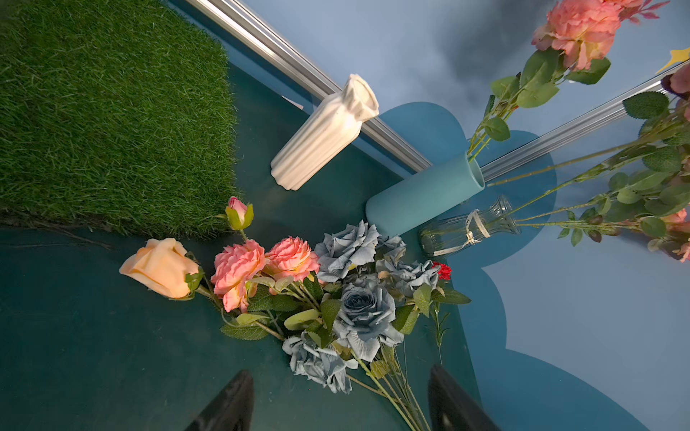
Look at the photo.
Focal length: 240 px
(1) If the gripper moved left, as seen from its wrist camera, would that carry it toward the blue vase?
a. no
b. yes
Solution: a
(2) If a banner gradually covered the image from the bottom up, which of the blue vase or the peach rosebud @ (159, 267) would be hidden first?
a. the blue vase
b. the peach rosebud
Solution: b
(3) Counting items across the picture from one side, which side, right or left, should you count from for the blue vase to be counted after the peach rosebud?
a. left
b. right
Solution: a
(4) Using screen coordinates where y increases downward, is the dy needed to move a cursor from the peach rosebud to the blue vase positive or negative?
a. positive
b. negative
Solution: b
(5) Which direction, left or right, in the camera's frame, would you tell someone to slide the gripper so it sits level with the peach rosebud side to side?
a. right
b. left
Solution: b
